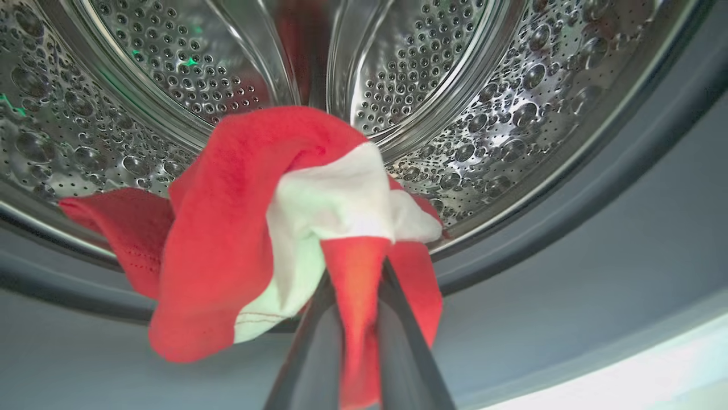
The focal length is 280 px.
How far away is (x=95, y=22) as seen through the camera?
255 mm
